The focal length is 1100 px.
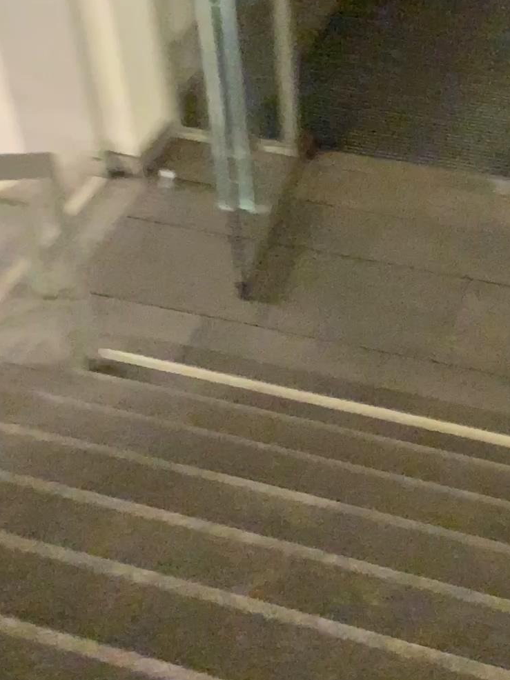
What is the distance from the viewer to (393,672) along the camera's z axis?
2.30 metres

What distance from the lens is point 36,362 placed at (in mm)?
4072

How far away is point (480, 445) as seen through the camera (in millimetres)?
3747

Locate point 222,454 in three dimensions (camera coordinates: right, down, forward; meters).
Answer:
(-0.10, 0.35, 3.41)

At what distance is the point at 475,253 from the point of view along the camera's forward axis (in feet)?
16.0

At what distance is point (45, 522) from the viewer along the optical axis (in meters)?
2.84

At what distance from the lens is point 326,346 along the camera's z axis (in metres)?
4.42

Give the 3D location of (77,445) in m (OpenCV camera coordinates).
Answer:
(-0.53, 0.31, 3.35)

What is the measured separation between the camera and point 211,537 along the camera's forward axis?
285 centimetres

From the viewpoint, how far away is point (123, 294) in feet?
15.8

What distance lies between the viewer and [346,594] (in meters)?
2.62
